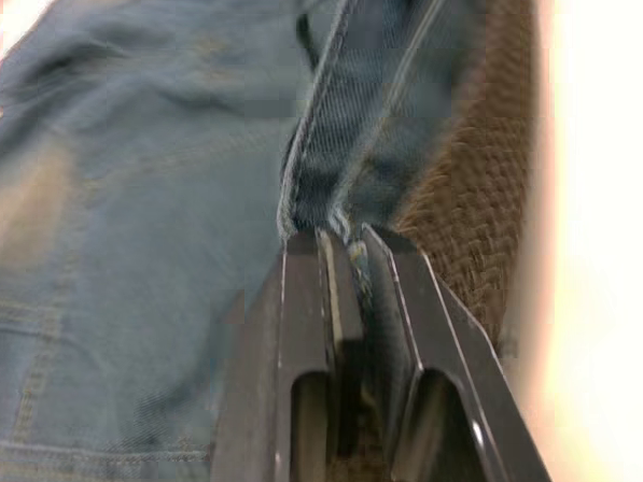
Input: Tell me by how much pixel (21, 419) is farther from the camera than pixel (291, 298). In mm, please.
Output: 134
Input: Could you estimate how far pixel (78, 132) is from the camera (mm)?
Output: 264
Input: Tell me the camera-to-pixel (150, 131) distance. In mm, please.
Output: 251
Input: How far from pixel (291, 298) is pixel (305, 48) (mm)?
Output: 206
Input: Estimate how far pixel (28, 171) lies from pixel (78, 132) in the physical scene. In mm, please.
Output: 41
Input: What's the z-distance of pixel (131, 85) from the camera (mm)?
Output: 264
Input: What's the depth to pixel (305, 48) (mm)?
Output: 235
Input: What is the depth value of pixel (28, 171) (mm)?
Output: 265
